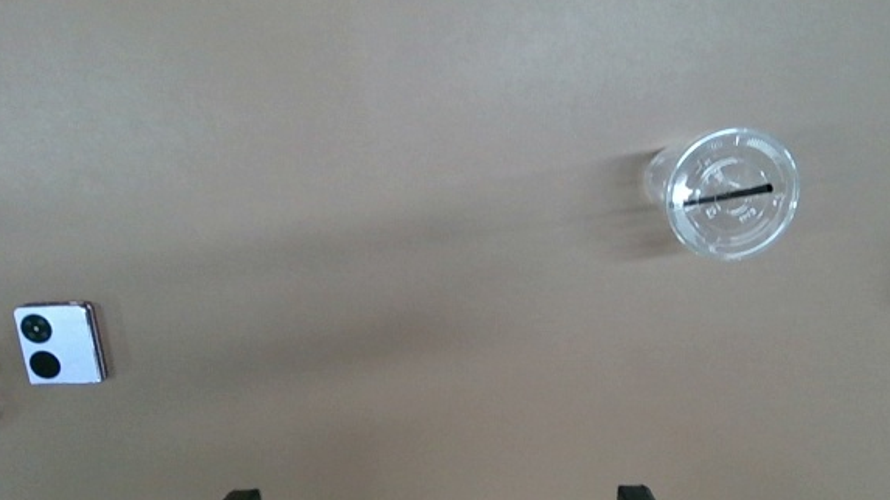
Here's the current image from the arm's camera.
Find the true width of the phone. I need it in cm. Roughly is fine. Answer in JSON.
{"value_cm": 8}
What's the range from the camera to the phone (cm)? Roughly is fine. Answer in JSON.
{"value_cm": 61}
